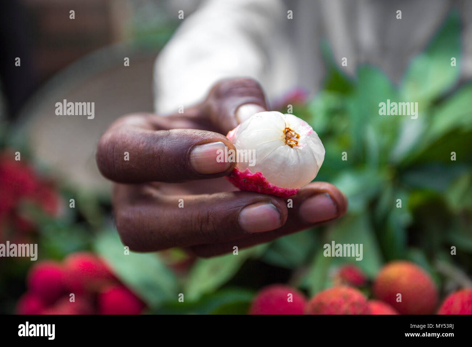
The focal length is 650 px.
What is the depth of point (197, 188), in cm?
28.3
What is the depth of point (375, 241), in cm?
29.9
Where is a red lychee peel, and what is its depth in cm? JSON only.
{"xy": [258, 183], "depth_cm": 20.0}
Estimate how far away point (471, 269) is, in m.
0.273
